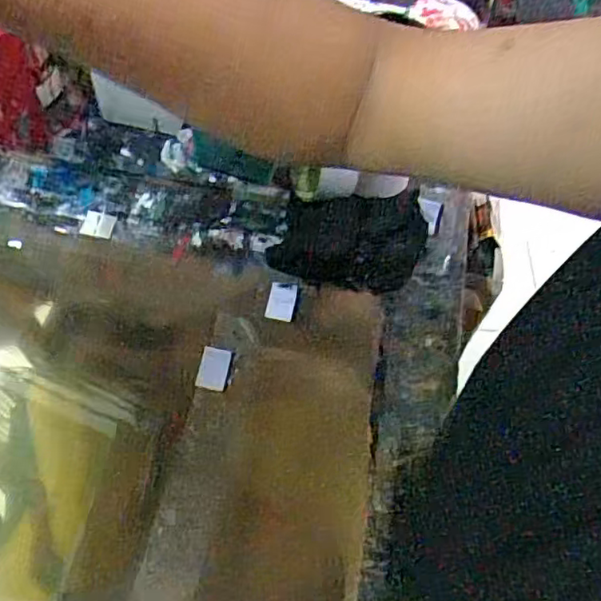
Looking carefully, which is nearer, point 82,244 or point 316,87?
point 316,87

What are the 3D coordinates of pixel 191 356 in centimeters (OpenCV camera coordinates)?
(-10.5, 5.3, 58.4)

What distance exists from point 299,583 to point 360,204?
0.376m

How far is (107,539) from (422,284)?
38.9cm

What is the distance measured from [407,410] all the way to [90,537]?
29.5 cm

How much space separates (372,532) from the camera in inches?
20.14

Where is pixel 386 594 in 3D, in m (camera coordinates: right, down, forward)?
(0.068, 0.232, 0.482)

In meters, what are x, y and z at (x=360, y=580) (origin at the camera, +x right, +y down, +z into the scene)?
(0.049, 0.228, 0.494)

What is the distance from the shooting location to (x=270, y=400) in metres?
0.573

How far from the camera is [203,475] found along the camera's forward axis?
53.5 cm

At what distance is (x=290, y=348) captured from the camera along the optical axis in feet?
1.968

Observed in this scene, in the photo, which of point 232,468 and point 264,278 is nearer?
point 232,468

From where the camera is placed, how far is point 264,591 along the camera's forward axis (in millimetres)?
495

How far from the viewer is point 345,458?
1.795 feet

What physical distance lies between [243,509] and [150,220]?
0.326 meters

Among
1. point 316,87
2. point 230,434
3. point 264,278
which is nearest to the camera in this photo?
point 316,87

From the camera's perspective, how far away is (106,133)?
67.5 centimetres

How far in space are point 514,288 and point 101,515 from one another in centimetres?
58.1

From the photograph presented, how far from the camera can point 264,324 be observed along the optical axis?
0.609m

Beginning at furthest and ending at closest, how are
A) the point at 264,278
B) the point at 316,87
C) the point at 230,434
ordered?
the point at 264,278
the point at 230,434
the point at 316,87

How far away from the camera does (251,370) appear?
1.912ft

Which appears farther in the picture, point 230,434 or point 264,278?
point 264,278

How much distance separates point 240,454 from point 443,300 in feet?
0.867
